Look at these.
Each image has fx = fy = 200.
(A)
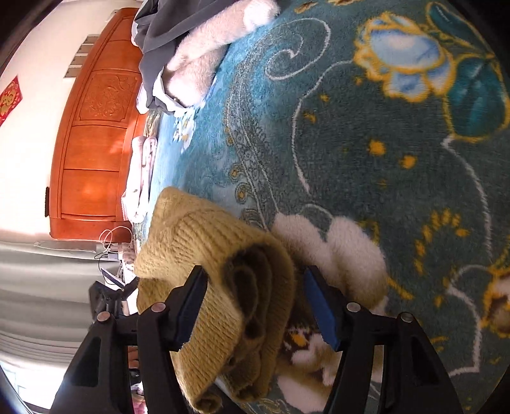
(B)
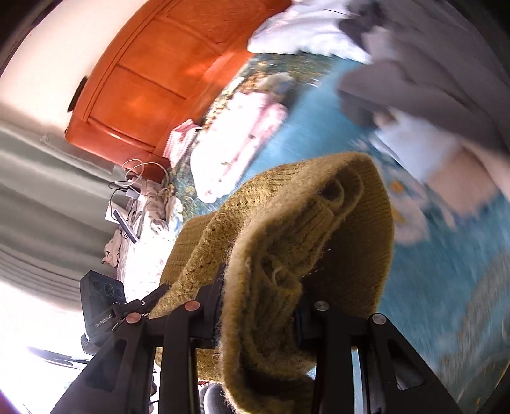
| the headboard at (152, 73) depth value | 55.9 centimeters |
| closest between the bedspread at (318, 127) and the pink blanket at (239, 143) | The bedspread |
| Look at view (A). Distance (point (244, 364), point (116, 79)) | 140.1 centimeters |
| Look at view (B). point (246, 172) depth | 45.2 centimeters |
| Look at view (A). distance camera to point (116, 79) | 72.1 centimeters |
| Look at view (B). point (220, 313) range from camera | 7.2 centimeters |
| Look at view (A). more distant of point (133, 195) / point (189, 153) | Point (133, 195) |
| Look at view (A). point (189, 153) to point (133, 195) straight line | 41.2 centimeters |
